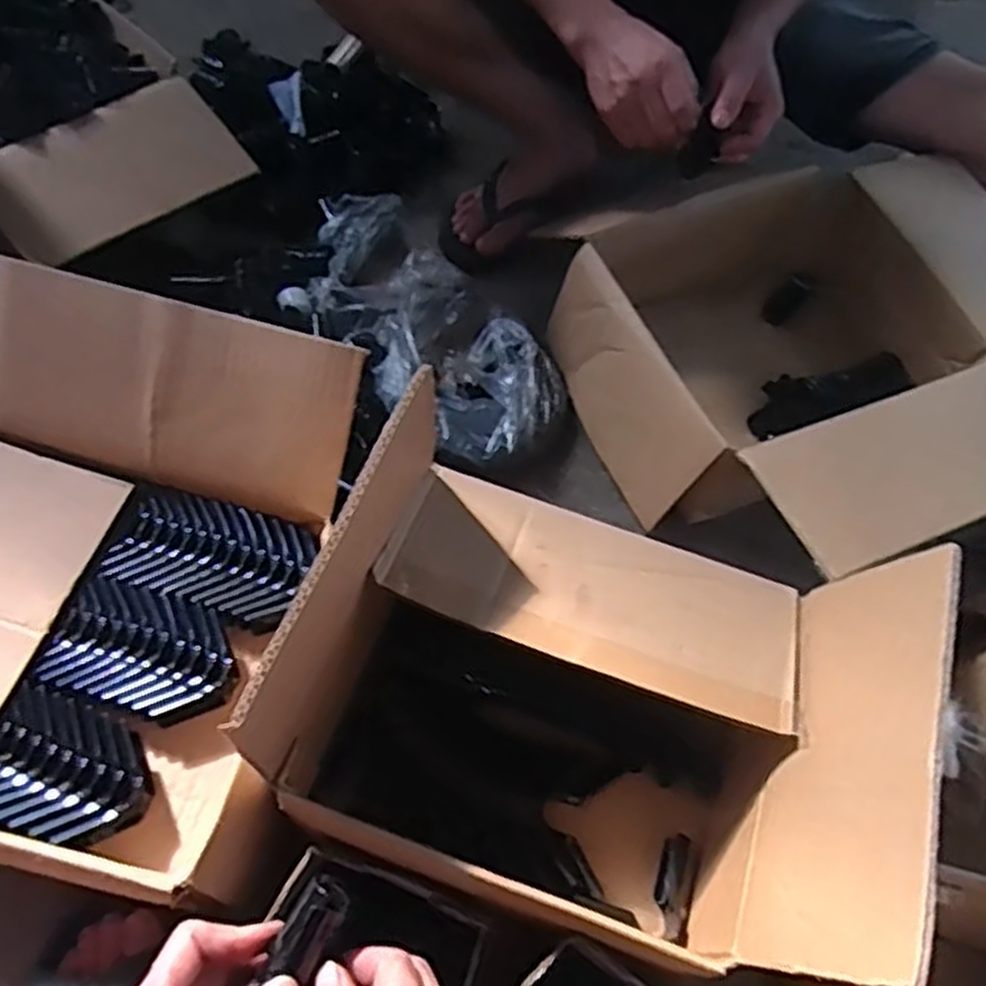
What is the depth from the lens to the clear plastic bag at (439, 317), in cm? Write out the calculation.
Edge pixels: (320, 201), (557, 435)
Actual size across the line of sight ≈ 36.0 cm
Size in the image = √((557 - 320)² + (435 - 201)²) = 333 px
Focal length ≈ 830 px
Distance from the camera = focal length · actual size / size in the image = 830 · 36.0 / 333 = 89.7 cm
